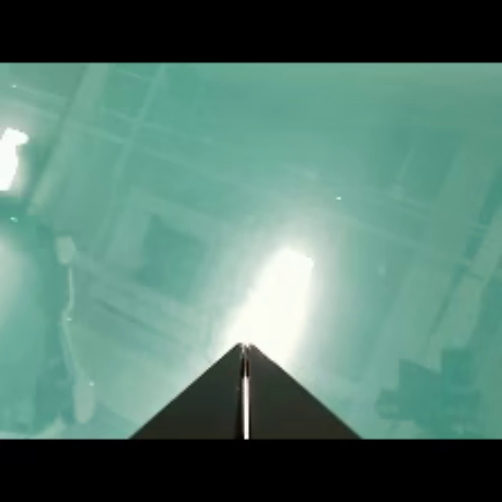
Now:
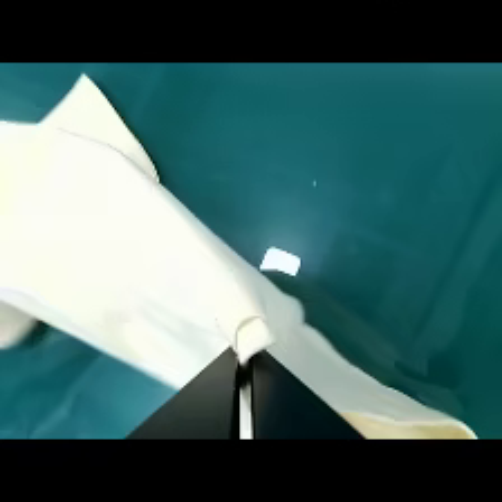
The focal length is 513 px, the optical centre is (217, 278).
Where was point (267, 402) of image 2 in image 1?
on the gripper
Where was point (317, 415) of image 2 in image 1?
on the gripper
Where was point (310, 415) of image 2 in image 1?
on the gripper
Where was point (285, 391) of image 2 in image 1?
on the gripper
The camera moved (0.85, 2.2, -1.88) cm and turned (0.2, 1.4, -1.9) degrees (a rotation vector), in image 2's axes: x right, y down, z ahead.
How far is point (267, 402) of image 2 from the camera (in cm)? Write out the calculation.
In image 1: it moves with the camera, so can't triangulate
Estimated depth ≈ 12.4 cm
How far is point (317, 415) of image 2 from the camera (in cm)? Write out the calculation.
In image 1: it moves with the camera, so can't triangulate
Estimated depth ≈ 11.4 cm
